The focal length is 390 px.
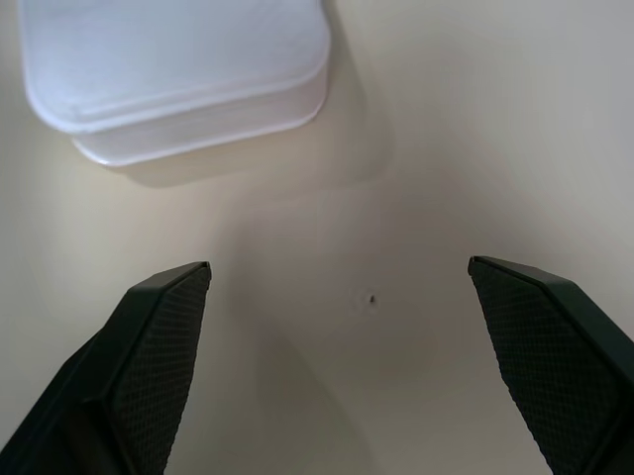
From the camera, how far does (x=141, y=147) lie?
0.117 meters

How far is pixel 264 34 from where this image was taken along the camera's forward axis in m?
0.109

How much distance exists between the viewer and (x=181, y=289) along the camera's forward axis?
0.081m

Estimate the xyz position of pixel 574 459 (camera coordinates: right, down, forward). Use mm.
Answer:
(43, 36, 63)

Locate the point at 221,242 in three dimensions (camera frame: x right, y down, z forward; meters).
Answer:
(-0.027, 0.002, 0.118)

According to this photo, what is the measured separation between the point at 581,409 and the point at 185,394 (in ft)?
0.237

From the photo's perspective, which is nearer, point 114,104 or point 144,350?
point 144,350

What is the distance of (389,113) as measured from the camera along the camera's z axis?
0.444 ft

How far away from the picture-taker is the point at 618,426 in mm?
58

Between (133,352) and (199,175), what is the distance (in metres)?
0.076

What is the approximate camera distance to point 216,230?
12.0 centimetres

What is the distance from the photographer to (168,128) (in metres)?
0.111

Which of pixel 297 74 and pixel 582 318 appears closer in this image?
pixel 582 318

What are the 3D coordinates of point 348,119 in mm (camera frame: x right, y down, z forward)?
(12, -41, 134)

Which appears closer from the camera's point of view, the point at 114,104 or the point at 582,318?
the point at 582,318

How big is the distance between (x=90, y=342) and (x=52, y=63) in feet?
0.275

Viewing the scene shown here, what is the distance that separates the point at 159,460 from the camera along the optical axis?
0.224ft

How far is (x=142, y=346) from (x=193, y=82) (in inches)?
2.93

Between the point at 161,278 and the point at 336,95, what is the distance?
0.088 meters

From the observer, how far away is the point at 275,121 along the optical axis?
126 mm

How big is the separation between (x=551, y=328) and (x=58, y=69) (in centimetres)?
13.2
